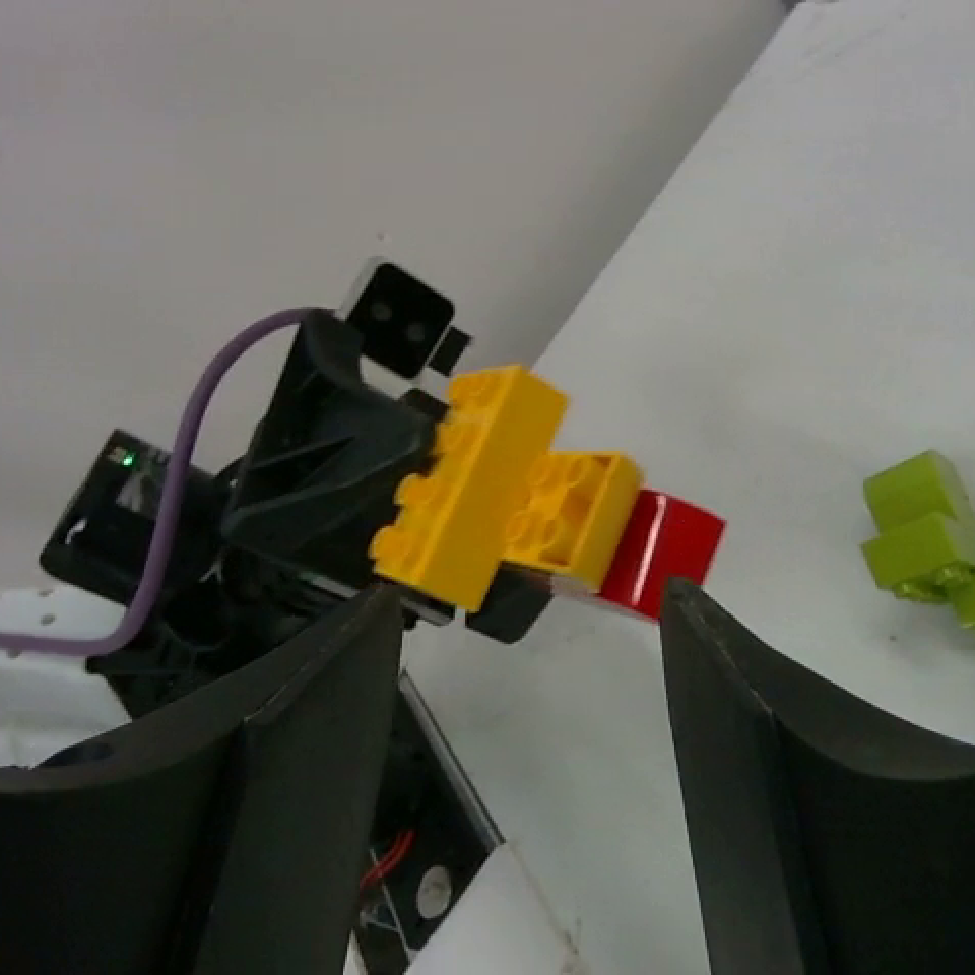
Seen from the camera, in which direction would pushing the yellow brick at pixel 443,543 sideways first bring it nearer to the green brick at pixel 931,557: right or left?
Right.
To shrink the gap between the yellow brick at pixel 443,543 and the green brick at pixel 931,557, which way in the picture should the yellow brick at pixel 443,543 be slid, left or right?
Right.
